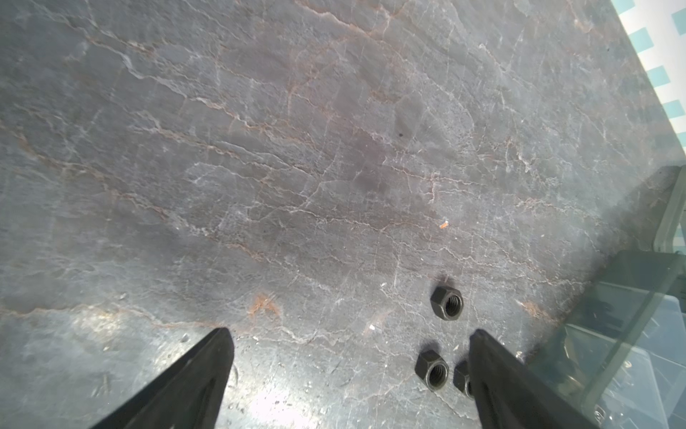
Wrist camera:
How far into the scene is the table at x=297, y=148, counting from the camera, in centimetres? 14.7 cm
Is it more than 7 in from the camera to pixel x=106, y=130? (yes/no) No
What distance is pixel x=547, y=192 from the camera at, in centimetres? 23.3 cm
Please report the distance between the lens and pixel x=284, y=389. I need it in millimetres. 143 mm
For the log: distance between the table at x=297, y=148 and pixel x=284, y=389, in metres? 0.136 m
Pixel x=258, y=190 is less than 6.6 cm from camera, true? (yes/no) No
